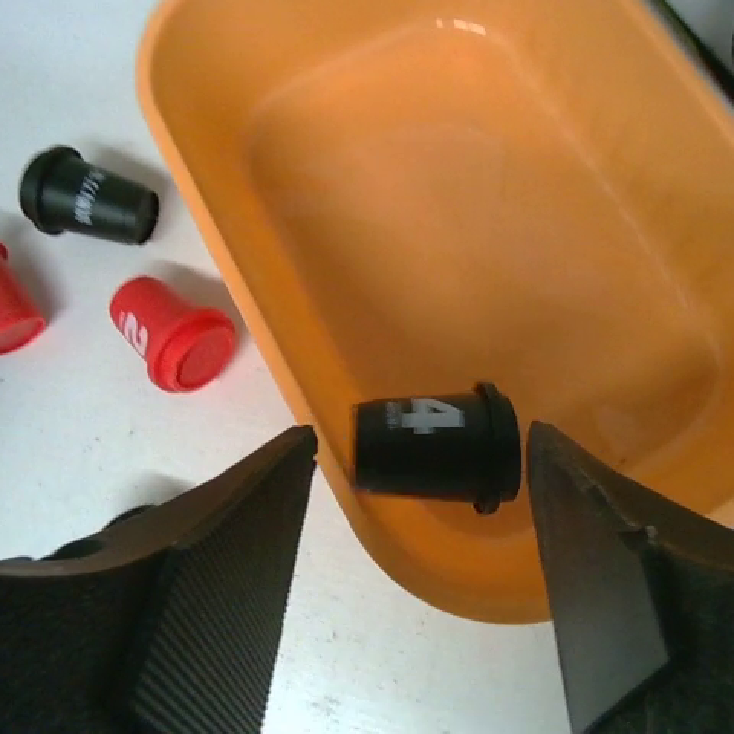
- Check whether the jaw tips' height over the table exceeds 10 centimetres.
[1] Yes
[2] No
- [2]
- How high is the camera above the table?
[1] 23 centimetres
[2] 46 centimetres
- [1]
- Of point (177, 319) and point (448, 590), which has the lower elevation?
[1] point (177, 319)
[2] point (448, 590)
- [1]
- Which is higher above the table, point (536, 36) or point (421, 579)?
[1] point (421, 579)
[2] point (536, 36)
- [1]
